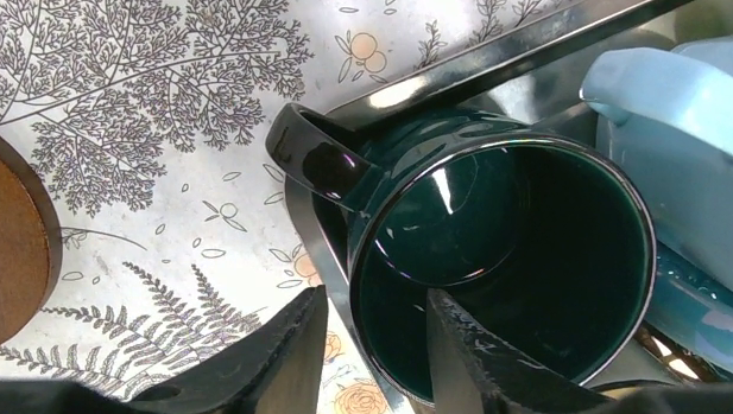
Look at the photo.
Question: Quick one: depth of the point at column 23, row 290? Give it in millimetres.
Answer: 207

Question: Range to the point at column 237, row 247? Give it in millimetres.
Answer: 222

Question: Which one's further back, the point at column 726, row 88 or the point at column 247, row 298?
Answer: point at column 247, row 298

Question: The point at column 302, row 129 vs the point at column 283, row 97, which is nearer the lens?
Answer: point at column 302, row 129

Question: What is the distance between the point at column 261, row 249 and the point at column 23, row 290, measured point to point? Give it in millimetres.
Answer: 96

